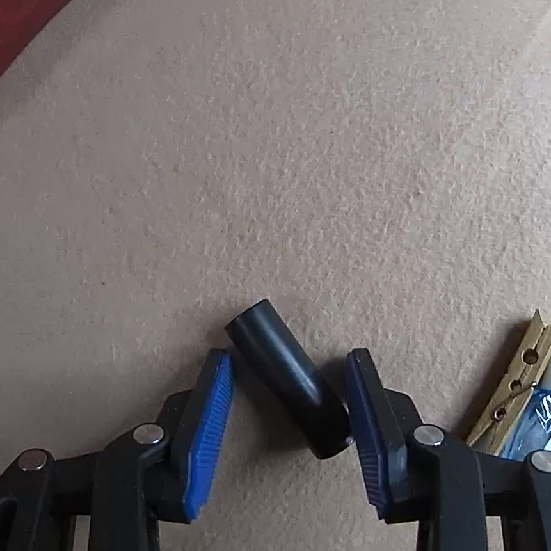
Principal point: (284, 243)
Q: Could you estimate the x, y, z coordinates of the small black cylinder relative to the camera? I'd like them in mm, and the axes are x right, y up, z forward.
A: -8, -22, 114
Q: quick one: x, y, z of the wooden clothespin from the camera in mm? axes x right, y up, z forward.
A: 74, -49, 111
